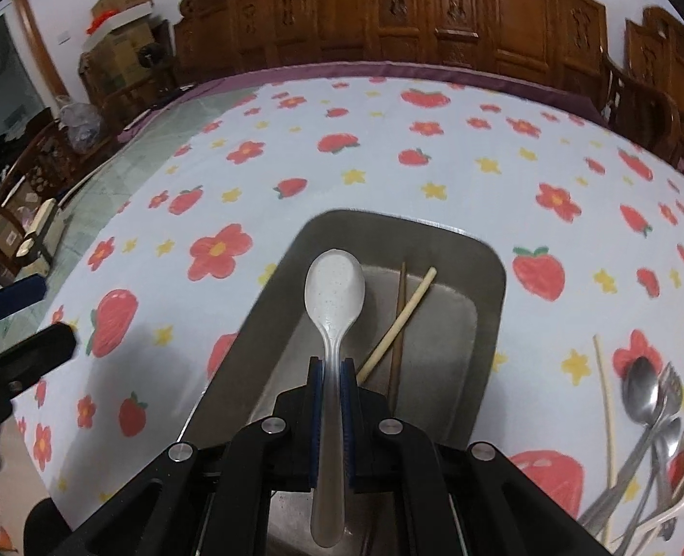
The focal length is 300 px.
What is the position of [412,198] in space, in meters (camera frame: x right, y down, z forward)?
(0.064, -0.073, 0.262)

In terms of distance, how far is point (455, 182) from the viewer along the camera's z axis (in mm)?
269

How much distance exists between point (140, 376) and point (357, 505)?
192mm

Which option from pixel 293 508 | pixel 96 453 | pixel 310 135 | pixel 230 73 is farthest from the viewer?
pixel 230 73

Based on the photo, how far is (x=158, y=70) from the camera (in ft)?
3.69

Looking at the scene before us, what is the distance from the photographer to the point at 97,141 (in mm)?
1105

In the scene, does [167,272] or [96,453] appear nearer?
[96,453]

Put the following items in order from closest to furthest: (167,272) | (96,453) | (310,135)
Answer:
1. (96,453)
2. (167,272)
3. (310,135)

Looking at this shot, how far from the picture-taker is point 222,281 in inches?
9.37

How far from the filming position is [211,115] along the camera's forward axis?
0.52 metres

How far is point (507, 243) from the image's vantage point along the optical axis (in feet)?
0.72

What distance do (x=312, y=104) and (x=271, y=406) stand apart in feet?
1.50

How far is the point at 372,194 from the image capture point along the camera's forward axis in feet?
0.89

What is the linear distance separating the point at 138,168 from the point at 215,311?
0.44 meters

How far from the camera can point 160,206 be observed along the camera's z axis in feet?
1.10

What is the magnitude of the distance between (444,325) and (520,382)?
6.5 cm

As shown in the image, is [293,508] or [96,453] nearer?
[293,508]

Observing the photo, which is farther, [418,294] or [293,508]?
[418,294]

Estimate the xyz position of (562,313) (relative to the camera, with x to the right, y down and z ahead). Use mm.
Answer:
(164, 23, 176)

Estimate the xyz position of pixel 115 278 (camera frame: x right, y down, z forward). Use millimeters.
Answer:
(-259, -3, 270)

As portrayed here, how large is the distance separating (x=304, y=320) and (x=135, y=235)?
10.68 inches

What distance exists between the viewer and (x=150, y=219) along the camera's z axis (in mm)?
321

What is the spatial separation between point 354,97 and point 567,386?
483 mm
